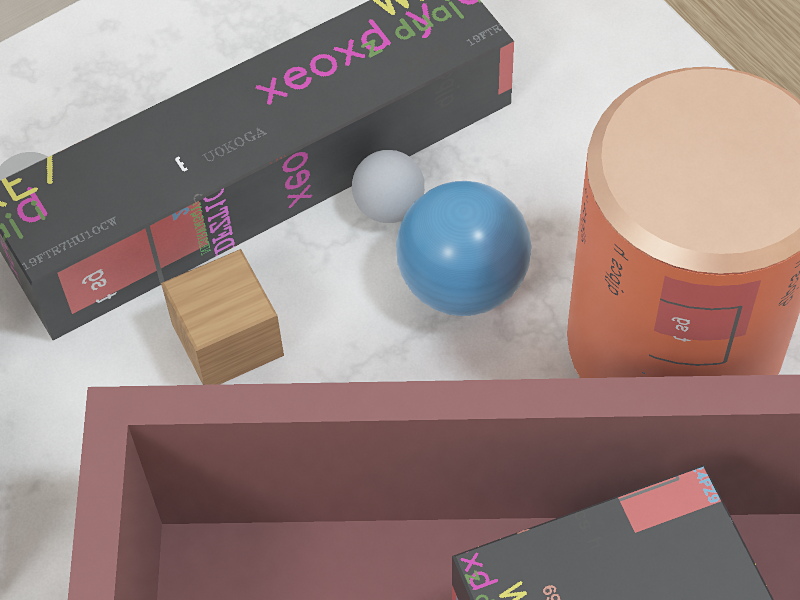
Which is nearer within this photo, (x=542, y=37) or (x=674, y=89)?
(x=674, y=89)

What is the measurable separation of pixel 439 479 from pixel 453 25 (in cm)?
17.7

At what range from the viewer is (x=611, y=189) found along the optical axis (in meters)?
0.515

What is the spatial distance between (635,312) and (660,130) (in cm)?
5.5

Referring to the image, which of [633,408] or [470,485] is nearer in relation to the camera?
[633,408]

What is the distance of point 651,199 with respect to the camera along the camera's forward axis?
513 millimetres

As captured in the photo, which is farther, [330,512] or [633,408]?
[330,512]

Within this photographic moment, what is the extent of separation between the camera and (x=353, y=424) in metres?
0.519

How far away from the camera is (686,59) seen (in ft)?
2.220

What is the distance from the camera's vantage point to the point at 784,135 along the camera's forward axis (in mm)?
523

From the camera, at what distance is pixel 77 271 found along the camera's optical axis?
596mm

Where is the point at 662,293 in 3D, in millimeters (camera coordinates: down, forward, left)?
(-2, 520, -77)

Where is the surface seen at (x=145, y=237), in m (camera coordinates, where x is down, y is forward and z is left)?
(-0.021, 0.602, 0.086)

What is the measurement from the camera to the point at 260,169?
609mm

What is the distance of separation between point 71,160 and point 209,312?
0.075m

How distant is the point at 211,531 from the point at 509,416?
0.119m

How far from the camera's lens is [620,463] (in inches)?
21.39
